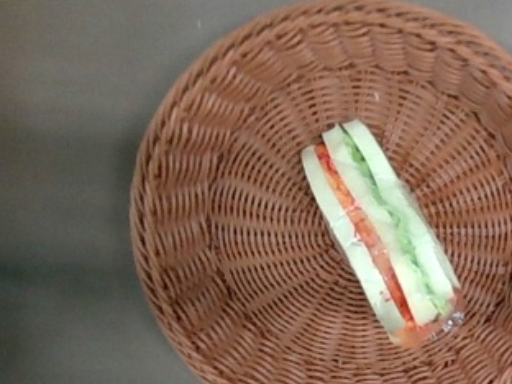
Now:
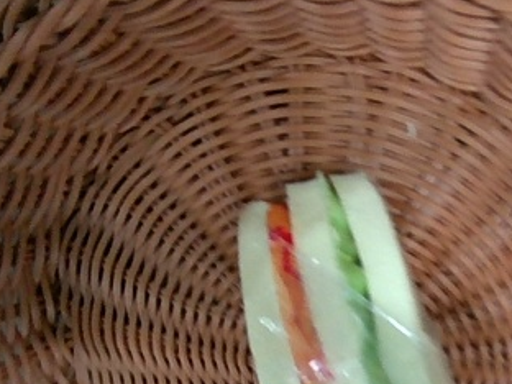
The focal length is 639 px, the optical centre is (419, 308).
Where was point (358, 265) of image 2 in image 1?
[363, 160]
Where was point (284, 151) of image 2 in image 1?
[316, 120]
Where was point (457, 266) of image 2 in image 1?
[415, 161]
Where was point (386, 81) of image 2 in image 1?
[359, 75]
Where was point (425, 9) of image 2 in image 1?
[369, 35]
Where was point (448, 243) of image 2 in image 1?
[408, 149]
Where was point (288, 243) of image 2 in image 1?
[328, 158]
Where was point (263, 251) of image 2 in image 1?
[316, 165]
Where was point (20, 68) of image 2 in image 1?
[195, 100]
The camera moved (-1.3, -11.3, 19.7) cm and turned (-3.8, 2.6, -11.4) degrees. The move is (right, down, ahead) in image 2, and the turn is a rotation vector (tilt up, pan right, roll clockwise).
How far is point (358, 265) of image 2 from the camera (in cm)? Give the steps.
Match in image 1: (363, 160)
Lens distortion: small
Corrected for the turn = (363, 160) rotated by (3.8, -2.6, 11.4) degrees = (368, 103)
Disparity in y = 103 - 265 = -162 px
Pixels from centre = 103 - 308 = -205 px
Depth = (focal length * move down - pixels from centre * move ahead) / disparity = (639 * (-11.3) - (-205) * 19.7) / (-162) = (-7220.7 - (-4038.5)) / (-162) = -3182.2 / (-162) = 19.6 cm
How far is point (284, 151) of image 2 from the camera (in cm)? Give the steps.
Match in image 1: (316, 120)
Lens distortion: small
Corrected for the turn = (316, 120) rotated by (3.8, -2.6, 11.4) degrees = (328, 51)
Disparity in y = 51 - 151 = -100 px
Pixels from centre = 51 - 308 = -257 px
Depth = (focal length * move down - pixels from centre * move ahead) / disparity = (639 * (-11.3) - (-257) * 19.7) / (-100) = (-7220.7 - (-5062.9)) / (-100) = -2157.8 / (-100) = 21.6 cm
